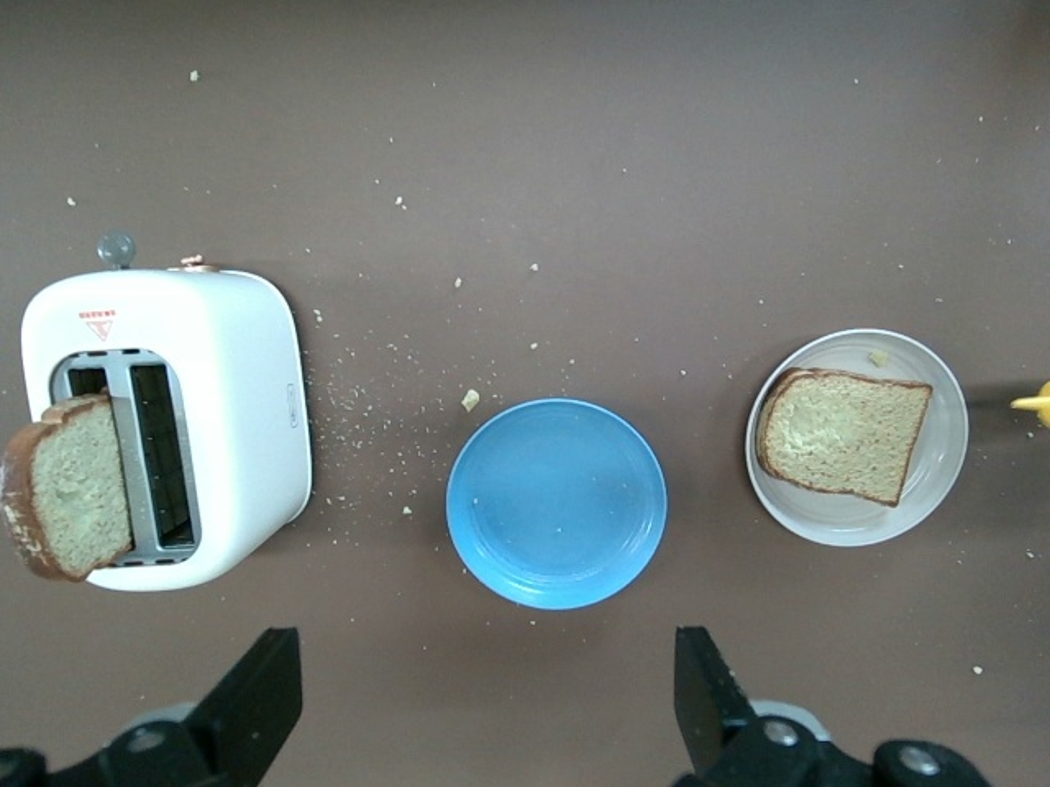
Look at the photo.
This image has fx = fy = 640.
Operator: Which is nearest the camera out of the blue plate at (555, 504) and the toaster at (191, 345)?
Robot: The toaster.
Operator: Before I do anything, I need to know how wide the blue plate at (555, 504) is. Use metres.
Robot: 0.197 metres.
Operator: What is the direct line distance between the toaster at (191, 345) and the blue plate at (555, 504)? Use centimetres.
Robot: 32.8 centimetres.
